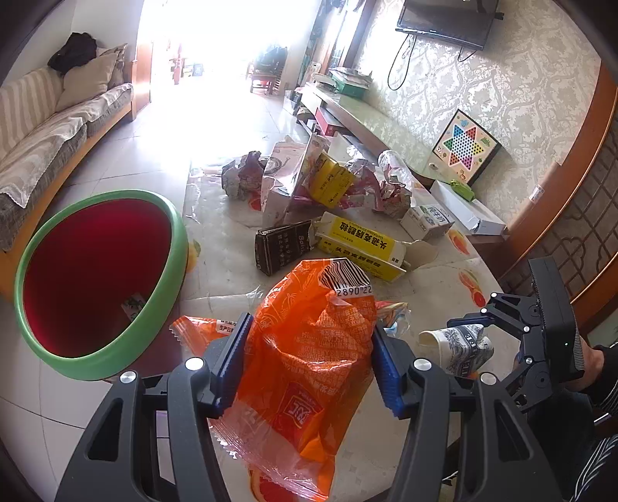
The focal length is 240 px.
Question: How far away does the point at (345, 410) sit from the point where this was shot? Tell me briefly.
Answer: About 8.5 cm.

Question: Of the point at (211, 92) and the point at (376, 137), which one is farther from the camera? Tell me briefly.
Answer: That would be the point at (211, 92).

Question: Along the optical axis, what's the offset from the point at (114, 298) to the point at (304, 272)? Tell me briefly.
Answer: Depth difference is -19.7 cm.

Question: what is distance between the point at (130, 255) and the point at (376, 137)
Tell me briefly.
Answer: Roughly 97.7 cm.

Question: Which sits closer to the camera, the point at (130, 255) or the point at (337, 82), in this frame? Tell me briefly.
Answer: The point at (130, 255).

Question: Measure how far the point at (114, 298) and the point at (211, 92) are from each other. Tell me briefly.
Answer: Close to 301.0 cm.

